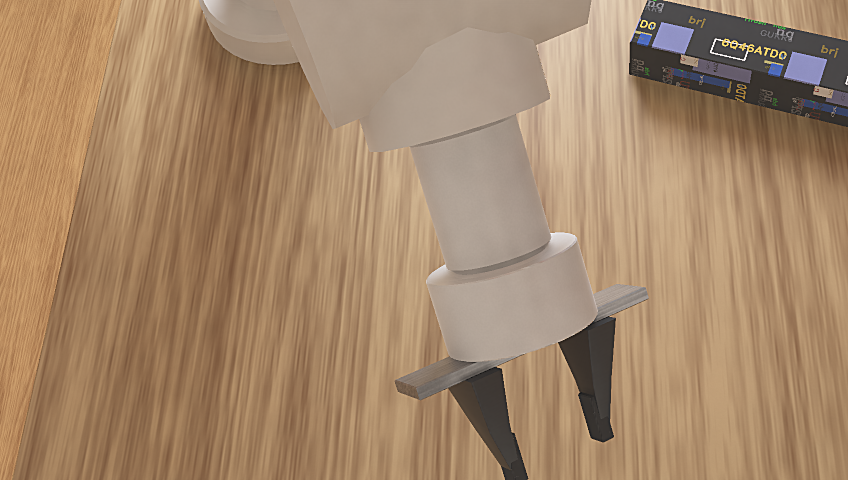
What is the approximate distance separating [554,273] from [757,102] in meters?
0.440

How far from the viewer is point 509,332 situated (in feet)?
1.623

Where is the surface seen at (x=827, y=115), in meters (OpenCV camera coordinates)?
(0.286, -0.088, 0.858)

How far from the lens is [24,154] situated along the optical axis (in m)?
2.095

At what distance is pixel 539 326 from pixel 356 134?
446mm

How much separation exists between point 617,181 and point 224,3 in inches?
13.41

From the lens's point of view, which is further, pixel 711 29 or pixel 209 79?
pixel 209 79

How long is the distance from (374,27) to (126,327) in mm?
467

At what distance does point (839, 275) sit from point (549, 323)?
0.382 meters

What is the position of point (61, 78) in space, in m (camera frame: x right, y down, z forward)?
(-0.651, -0.290, 2.173)

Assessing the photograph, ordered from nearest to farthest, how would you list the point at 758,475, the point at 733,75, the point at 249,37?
the point at 758,475, the point at 733,75, the point at 249,37

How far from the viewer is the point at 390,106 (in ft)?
1.579

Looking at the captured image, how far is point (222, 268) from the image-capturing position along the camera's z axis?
2.854 feet

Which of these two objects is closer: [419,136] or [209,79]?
[419,136]

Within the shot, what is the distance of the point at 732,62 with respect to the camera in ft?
2.805

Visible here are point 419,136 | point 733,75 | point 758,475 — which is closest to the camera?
point 419,136

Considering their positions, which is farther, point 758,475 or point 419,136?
point 758,475

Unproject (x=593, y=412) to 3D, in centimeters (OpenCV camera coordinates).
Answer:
(7.6, 7.7, 54.0)

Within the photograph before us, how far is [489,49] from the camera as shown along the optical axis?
474mm

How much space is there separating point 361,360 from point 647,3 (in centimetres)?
33.7

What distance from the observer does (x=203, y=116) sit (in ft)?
3.093

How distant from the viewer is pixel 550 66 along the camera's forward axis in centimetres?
92.3

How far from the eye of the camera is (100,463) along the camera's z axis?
0.805 meters
